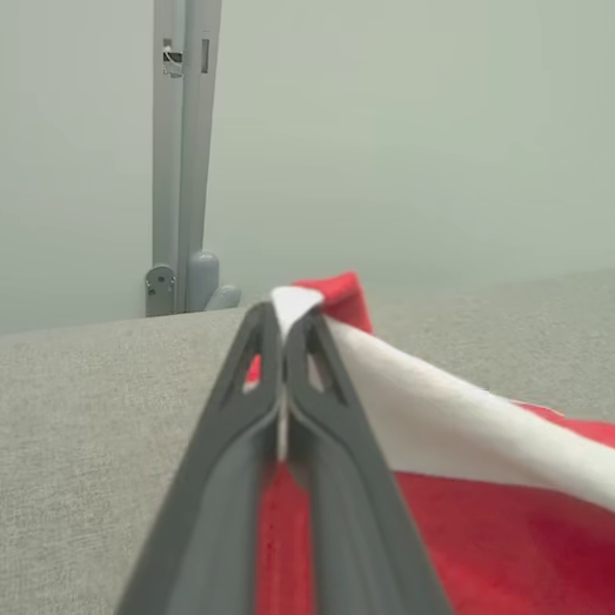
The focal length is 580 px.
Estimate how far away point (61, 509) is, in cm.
26.3
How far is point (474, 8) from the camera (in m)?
0.690
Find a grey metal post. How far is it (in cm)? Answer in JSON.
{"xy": [169, 94], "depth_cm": 61.4}
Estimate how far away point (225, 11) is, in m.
0.598
